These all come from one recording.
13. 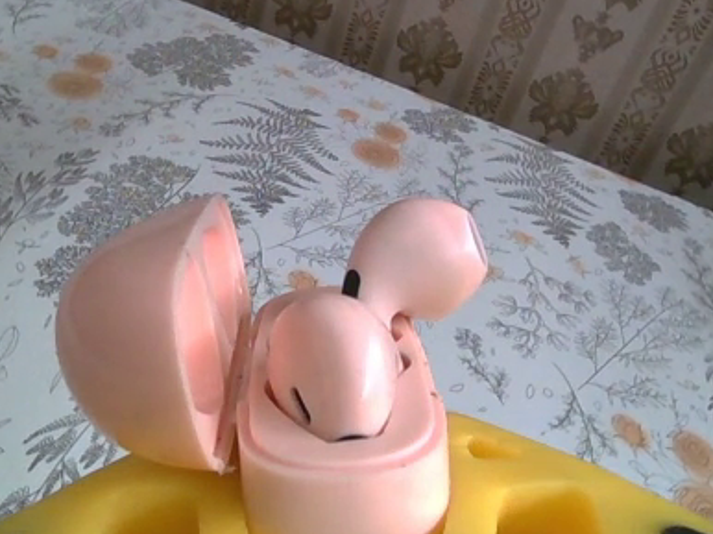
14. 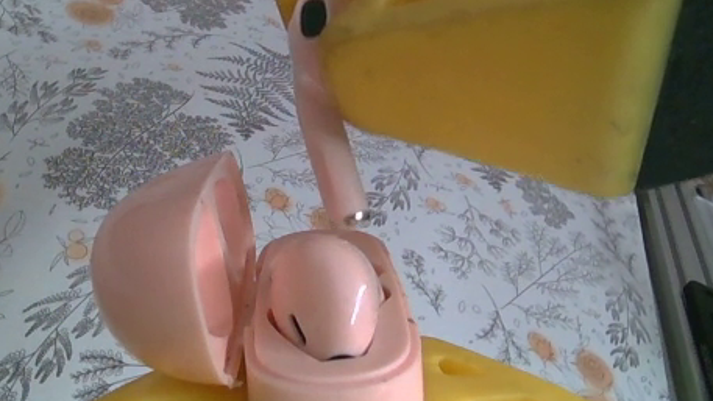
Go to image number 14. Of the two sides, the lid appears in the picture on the left.
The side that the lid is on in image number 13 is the left.
